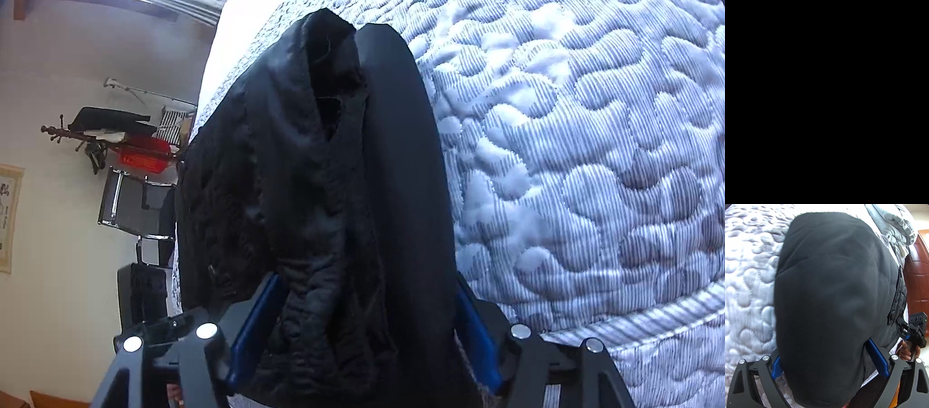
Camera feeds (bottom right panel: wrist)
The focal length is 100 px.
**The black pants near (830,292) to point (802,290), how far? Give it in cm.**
I'd say 2.0 cm.

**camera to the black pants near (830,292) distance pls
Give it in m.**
The camera is 0.068 m from the black pants near (830,292).

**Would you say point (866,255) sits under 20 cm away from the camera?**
yep

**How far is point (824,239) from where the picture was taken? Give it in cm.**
Around 7.1 cm.

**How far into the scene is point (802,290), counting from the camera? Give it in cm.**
6.9 cm from the camera.

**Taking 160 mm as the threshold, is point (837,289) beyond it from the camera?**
nope

